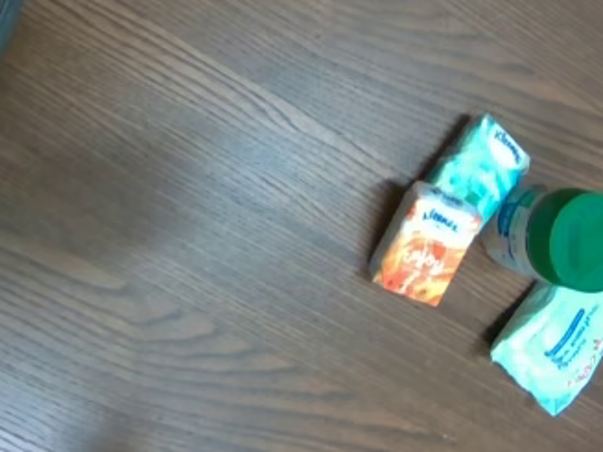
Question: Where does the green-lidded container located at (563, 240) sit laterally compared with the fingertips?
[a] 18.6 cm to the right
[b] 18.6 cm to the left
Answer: a

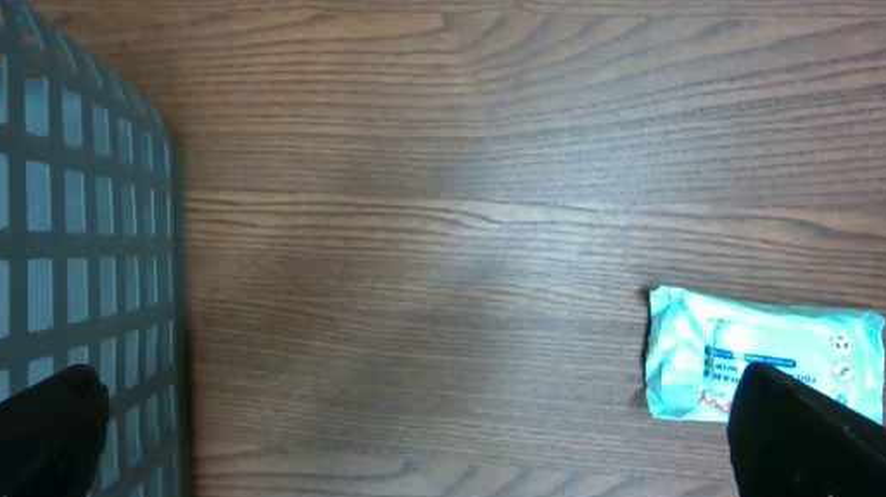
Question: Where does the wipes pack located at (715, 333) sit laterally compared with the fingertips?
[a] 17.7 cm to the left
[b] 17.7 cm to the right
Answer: b

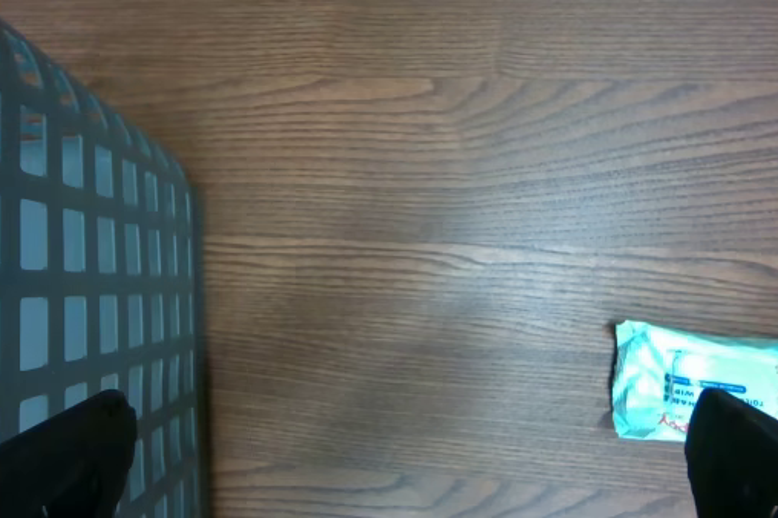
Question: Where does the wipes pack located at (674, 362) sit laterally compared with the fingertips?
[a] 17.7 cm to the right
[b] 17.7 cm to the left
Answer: a

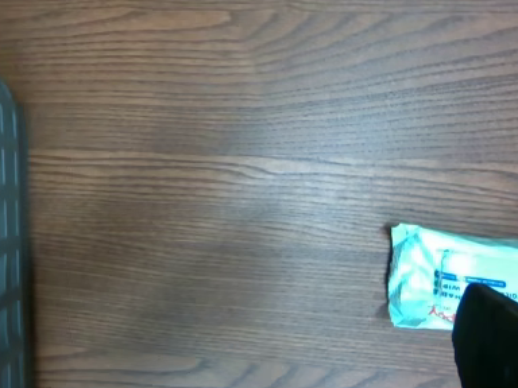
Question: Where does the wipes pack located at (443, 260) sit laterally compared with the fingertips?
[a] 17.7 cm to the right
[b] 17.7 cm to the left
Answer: a

